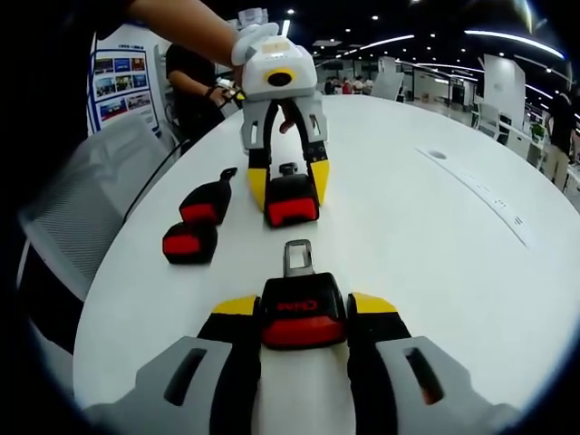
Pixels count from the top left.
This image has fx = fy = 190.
<question>If you stretched a string from the surface at (333, 314) straight to the surface at (150, 216), how long would it be? Use centimetres. Reply in plain English.</question>
<answer>Roughly 30.5cm in a straight line.</answer>
<question>If you stretched a string from the surface at (391, 199) straight to the surface at (409, 135), how long would it be? Use centimetres. Reply in plain English.</question>
<answer>Roughly 33.3cm in a straight line.</answer>
<question>If you stretched a string from the surface at (373, 70) straight to the surface at (382, 91), how long would it be? Use centimetres. Reply in plain English.</question>
<answer>Roughly 540.6cm in a straight line.</answer>
<question>The surface at (391, 199) — depth? Use centimetres. Reply in plain English.</question>
<answer>Depth: 20.7cm.</answer>
<question>depth from camera for the surface at (373, 70)
Use centimetres. Reply in plain English.</question>
<answer>I'd say 470.4cm.</answer>
<question>How far away from the viewer does the surface at (392, 134) sit? Use centimetres. Reply in plain English.</question>
<answer>Maybe 41.9cm.</answer>
<question>How far does the surface at (409, 135) lie from the point of view of this shot? Use centimetres. Reply in plain English.</question>
<answer>The surface at (409, 135) sits about 41.0cm away.</answer>
<question>Please identify which of the surface at (150, 216) and the surface at (333, 314) is nearest the camera. Reply in plain English.</question>
<answer>The surface at (333, 314) is closest.</answer>
